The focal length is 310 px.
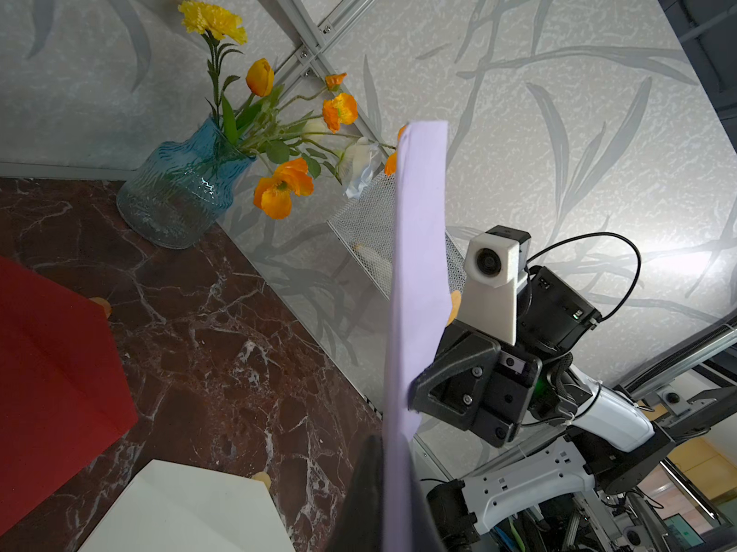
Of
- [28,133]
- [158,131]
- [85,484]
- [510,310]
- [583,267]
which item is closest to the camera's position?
[510,310]

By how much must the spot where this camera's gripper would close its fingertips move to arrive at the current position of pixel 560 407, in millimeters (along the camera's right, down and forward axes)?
(193, 77, 214)

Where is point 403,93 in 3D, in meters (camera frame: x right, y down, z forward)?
(0.079, -0.372, 0.666)

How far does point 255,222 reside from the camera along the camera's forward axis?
2.544 ft

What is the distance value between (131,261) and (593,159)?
875 mm

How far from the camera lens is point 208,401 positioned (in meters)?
0.426

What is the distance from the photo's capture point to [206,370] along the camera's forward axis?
0.451 meters

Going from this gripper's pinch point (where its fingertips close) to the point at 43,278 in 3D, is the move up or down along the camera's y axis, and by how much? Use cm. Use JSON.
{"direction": "up", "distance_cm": 4.8}

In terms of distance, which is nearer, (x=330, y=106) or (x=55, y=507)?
(x=55, y=507)

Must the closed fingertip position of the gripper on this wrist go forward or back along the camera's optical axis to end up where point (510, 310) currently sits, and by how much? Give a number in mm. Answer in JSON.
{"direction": "forward", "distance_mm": 140}

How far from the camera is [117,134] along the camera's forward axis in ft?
1.689

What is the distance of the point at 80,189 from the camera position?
462mm

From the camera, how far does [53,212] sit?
16.14 inches

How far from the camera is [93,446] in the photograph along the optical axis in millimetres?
304

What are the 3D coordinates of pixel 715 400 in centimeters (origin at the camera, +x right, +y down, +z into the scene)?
(74.8, 25.2, 62.5)

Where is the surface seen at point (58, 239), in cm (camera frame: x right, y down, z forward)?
(-37.3, -4.2, 39.5)

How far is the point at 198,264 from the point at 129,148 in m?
0.218

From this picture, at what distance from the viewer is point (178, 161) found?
0.483 metres

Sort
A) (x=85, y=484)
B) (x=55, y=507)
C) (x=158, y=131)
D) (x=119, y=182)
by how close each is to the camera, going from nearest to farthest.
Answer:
(x=55, y=507), (x=85, y=484), (x=119, y=182), (x=158, y=131)

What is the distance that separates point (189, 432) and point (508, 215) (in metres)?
0.693

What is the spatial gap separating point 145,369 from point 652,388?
1.038m

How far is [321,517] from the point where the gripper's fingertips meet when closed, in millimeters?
459

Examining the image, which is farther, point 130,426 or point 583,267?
point 583,267

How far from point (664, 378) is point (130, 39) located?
1186 millimetres

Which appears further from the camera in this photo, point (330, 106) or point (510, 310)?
point (330, 106)

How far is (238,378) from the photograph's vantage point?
48.8cm

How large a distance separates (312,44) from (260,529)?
0.744 metres
